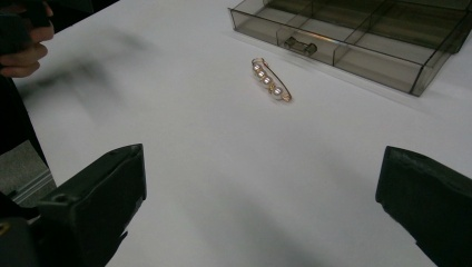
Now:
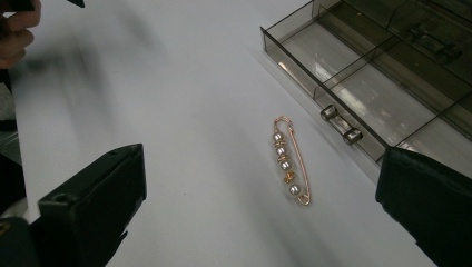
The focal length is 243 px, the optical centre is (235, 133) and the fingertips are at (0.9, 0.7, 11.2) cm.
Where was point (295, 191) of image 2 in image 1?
[279, 92]
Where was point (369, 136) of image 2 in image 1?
[321, 38]
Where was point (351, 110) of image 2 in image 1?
[304, 30]
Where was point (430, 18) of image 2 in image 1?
out of view
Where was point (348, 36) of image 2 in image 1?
[291, 7]
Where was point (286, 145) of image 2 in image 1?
[264, 70]
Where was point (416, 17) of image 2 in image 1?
out of view
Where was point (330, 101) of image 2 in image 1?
[288, 33]
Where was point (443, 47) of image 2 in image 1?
out of view
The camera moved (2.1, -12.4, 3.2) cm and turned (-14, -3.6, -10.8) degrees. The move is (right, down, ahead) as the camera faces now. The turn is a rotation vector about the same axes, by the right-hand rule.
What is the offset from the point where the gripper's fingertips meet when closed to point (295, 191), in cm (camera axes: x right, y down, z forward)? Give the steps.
In image 1: (279, 92)
Lens distortion: small
Corrected for the turn = (279, 92) rotated by (14, 3.6, 10.8) degrees = (312, 38)
Disparity in y = 38 - 191 = -153 px
Pixels from centre = 38 - 133 = -95 px
Depth = (focal length * move down - pixels from centre * move ahead) / disparity = (243 * (-12.4) - (-95) * 3.2) / (-153) = (-3013.2 - (-304)) / (-153) = -2709.2 / (-153) = 17.7 cm
Right of the camera = (x - centre x) * depth / focal length = (295 - 235) * 17.7 / 243 = 4.4 cm
Down from the camera = (y - centre y) * depth / focal length = (191 - 133) * 17.7 / 243 = 4.2 cm
Offset = (right, down, depth) - fingertips = (4.4, 4.2, 17.7) - (0.9, 0.7, 11.2) = (3.5, 3.5, 6.5) cm
Would the fingertips close on that exact spot? no
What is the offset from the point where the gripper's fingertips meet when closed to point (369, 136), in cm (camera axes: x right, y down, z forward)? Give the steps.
In image 1: (321, 38)
Lens distortion: small
Corrected for the turn = (321, 38) rotated by (14, 3.6, 10.8) degrees = (377, -19)
Disparity in y = -19 - 136 = -155 px
Pixels from centre = -19 - 133 = -152 px
Depth = (focal length * move down - pixels from centre * move ahead) / disparity = (243 * (-12.4) - (-152) * 3.2) / (-155) = (-3013.2 - (-486.4)) / (-155) = -2526.8 / (-155) = 16.3 cm
Right of the camera = (x - centre x) * depth / focal length = (369 - 235) * 16.3 / 243 = 9.0 cm
Down from the camera = (y - centre y) * depth / focal length = (136 - 133) * 16.3 / 243 = 0.2 cm
Offset = (right, down, depth) - fingertips = (9.0, 0.2, 16.3) - (0.9, 0.7, 11.2) = (8.1, -0.5, 5.1) cm
Would the fingertips close on that exact spot? no
